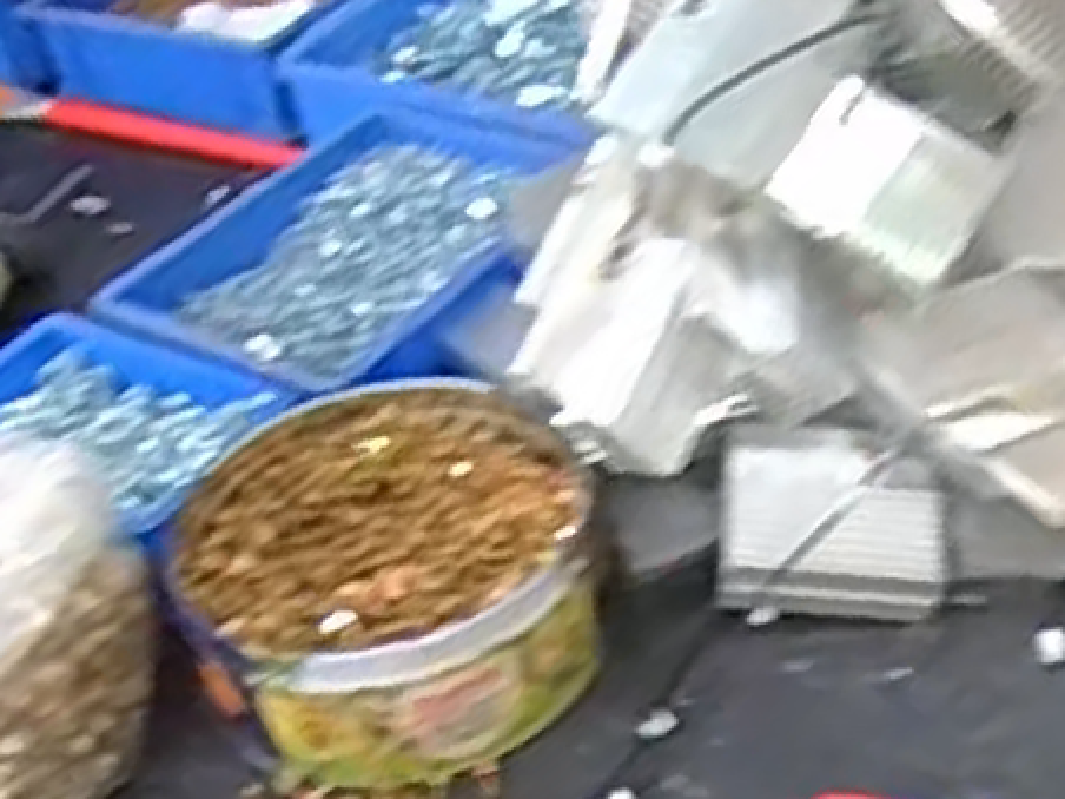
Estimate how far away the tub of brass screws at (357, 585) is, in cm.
60.5
